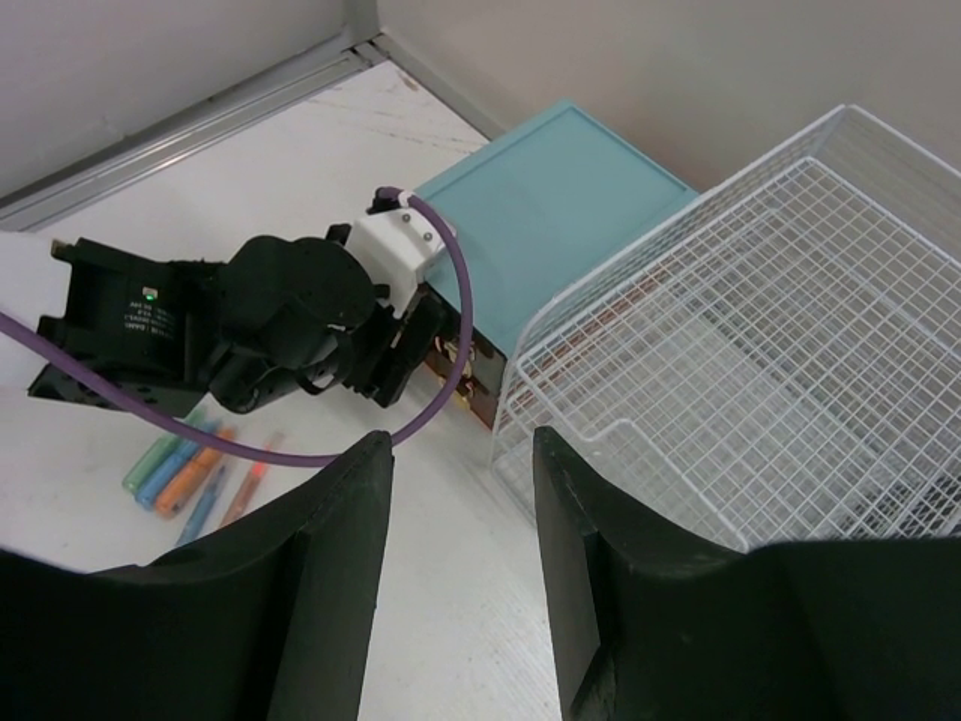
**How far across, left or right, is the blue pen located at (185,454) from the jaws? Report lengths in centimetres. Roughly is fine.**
My estimate is 25 cm left.

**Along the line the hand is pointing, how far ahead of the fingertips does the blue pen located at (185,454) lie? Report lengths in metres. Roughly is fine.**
Something like 0.18 m.

